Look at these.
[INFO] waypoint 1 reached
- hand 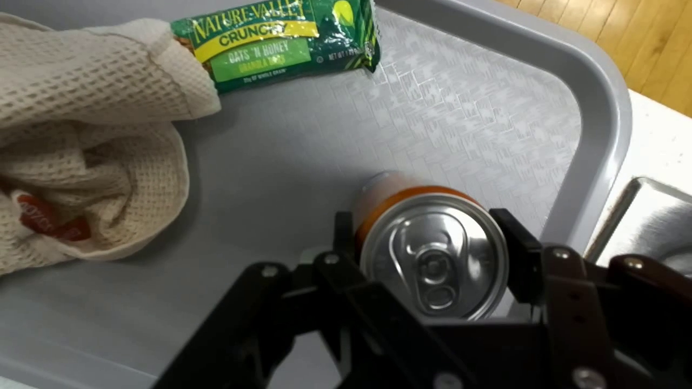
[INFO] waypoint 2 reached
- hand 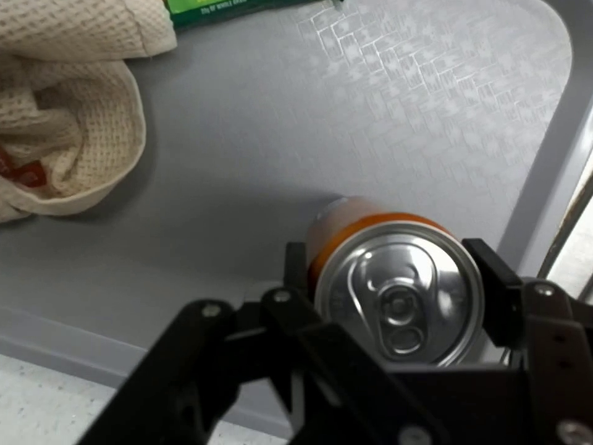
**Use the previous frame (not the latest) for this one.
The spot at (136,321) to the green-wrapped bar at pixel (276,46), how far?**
About 0.191 m, straight-line.

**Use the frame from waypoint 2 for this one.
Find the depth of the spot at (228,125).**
Looks like 0.253 m.

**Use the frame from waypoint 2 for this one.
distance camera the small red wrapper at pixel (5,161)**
0.200 m, roughly.

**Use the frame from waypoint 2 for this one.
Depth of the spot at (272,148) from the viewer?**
Looks like 0.255 m.

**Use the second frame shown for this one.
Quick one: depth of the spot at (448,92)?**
0.248 m from the camera.

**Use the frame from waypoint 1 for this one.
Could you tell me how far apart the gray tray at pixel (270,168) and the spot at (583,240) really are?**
0.190 m

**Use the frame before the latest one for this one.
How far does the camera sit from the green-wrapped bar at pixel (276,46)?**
Around 0.210 m.

